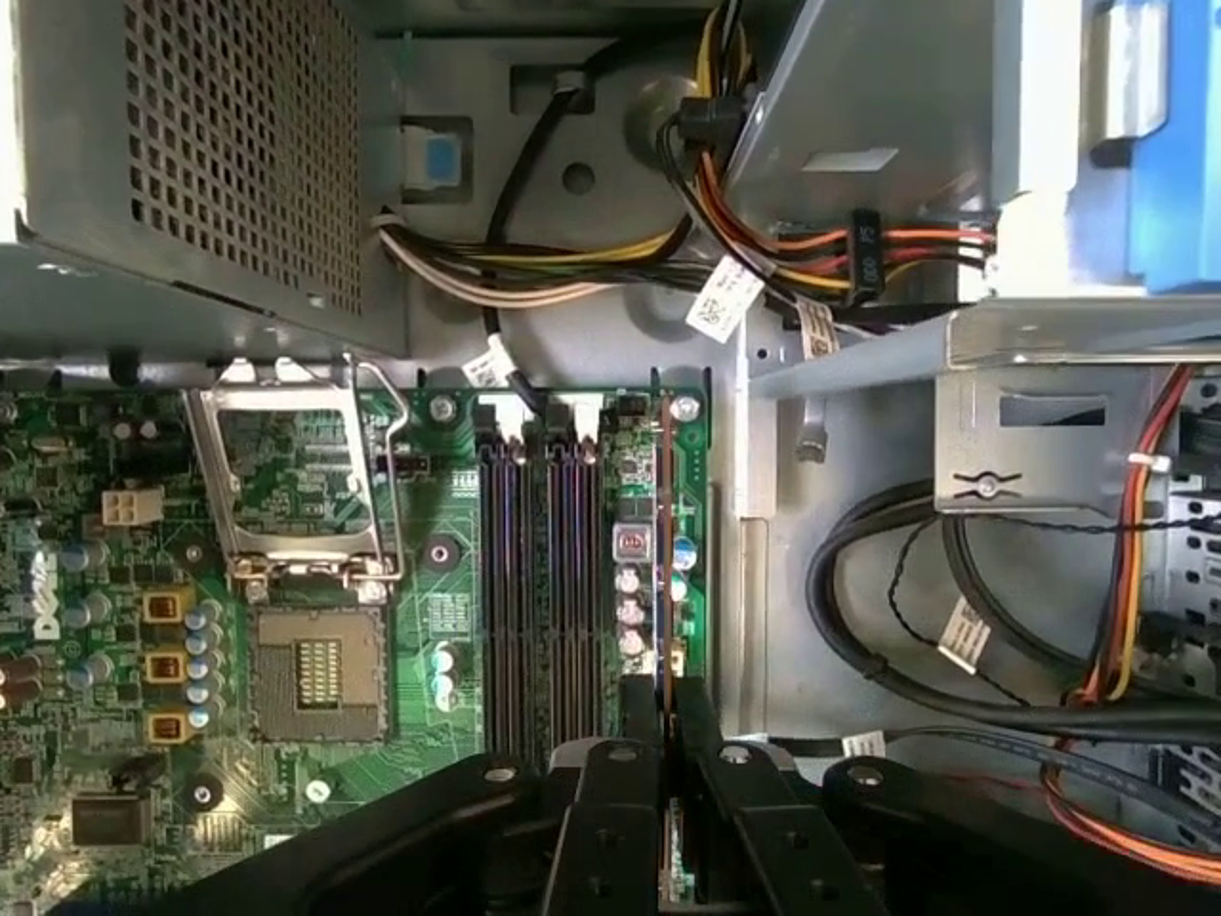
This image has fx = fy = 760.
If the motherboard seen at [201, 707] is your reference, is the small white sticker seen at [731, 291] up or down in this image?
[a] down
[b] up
b
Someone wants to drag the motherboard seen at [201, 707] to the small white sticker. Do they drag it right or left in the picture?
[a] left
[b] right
b
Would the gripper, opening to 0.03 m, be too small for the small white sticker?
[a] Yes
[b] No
b
